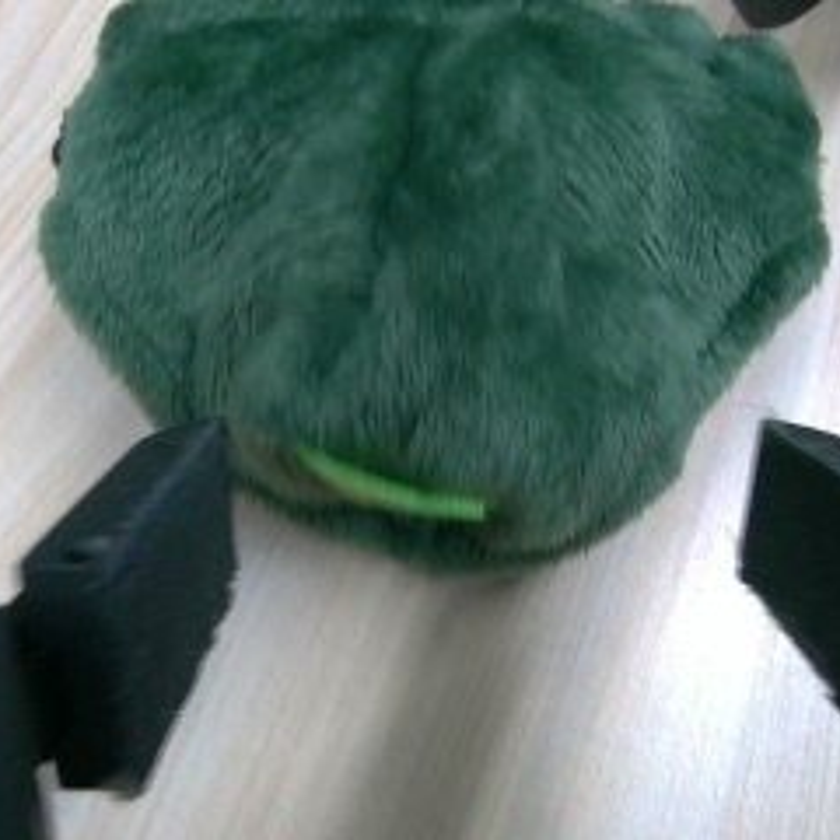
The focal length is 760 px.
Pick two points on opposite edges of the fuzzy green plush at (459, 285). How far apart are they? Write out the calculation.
Physical span ≈ 13.9 cm
Edges: (57, 285), (810, 285)
Apparent span = 810 − 57 = 753 px
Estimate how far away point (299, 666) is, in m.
0.157
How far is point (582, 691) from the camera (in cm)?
15.6
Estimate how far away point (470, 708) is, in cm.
15.4
